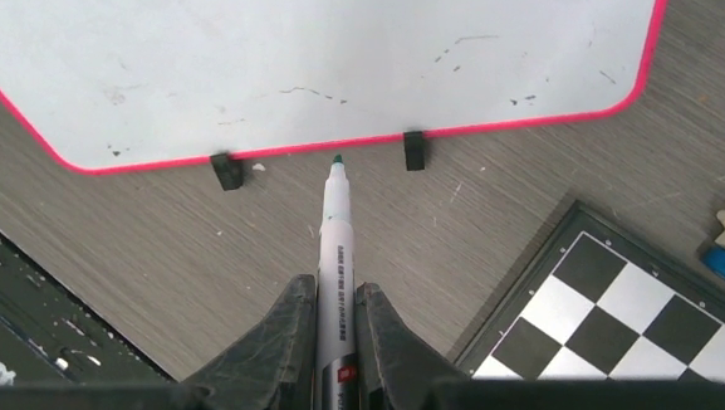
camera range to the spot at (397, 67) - 0.334 m
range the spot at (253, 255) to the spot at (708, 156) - 0.333 m
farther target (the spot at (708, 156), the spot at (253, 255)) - the spot at (253, 255)
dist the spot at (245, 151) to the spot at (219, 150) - 0.019 m
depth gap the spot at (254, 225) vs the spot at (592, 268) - 0.064 m
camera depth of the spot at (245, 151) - 0.398 m
